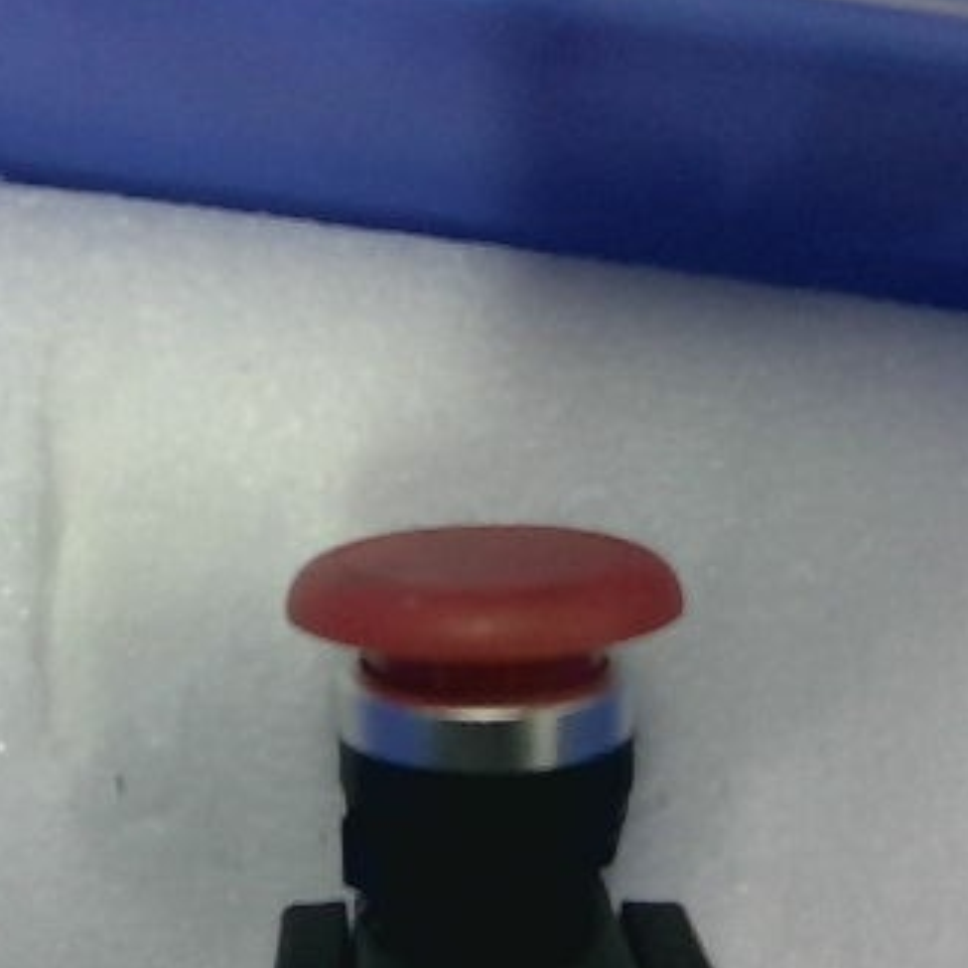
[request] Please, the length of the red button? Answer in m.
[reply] roughly 0.040 m
